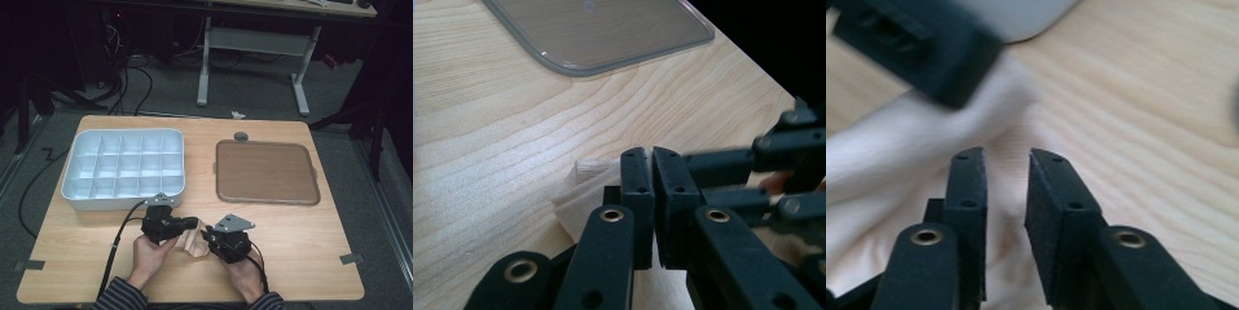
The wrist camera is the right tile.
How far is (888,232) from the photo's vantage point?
10.8 cm

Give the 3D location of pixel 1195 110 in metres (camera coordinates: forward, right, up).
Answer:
(0.192, 0.076, 0.021)

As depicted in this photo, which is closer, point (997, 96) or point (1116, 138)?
point (997, 96)

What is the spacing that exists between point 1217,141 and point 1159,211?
0.163 feet

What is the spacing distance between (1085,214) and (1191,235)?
100 mm

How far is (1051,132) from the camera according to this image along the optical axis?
0.174 meters

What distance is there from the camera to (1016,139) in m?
0.133

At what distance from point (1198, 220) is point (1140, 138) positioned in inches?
1.69

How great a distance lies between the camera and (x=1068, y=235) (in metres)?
0.069

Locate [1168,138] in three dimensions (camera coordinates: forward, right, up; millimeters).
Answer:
(179, 60, 8)

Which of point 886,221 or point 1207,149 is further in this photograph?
point 1207,149

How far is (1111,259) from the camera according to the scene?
0.205 ft

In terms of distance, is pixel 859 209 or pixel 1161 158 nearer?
pixel 859 209

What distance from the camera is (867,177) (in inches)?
3.73

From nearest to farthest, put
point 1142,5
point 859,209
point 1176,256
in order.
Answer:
point 859,209
point 1176,256
point 1142,5

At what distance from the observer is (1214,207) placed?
16.0cm

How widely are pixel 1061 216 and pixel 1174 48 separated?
0.585ft

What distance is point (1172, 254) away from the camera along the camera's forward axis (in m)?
0.146

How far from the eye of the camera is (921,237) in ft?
0.215

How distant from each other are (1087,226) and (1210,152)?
5.04 inches

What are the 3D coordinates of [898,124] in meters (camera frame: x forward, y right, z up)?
(0.098, -0.037, 0.008)

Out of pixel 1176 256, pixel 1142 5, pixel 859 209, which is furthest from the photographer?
pixel 1142 5
